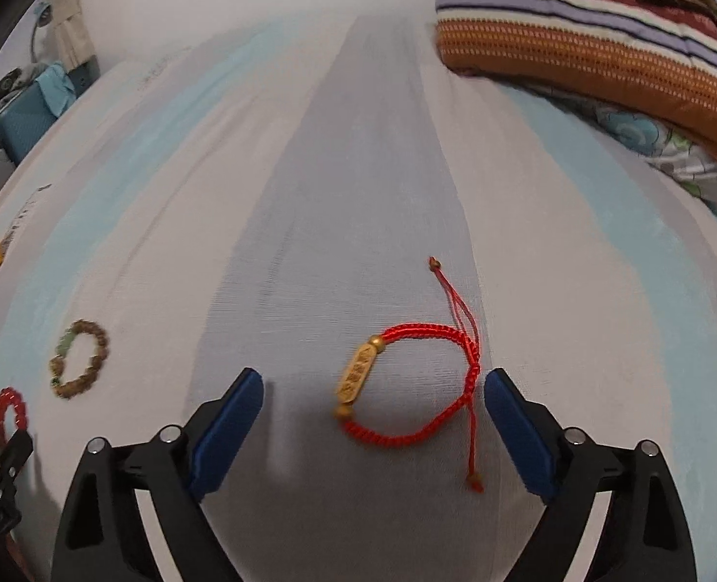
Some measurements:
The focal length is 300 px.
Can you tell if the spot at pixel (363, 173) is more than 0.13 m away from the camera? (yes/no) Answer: Yes.
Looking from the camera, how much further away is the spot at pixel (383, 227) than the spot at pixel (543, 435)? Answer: About 0.121 m.
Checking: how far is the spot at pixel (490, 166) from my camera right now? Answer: The spot at pixel (490, 166) sits about 0.233 m away.
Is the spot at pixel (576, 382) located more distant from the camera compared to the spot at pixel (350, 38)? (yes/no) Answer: No.
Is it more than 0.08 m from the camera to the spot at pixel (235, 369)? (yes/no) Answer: Yes.
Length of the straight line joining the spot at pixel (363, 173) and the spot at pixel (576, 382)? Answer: My estimate is 0.203 m.
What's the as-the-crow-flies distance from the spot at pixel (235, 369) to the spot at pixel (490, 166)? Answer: I get 0.251 m.
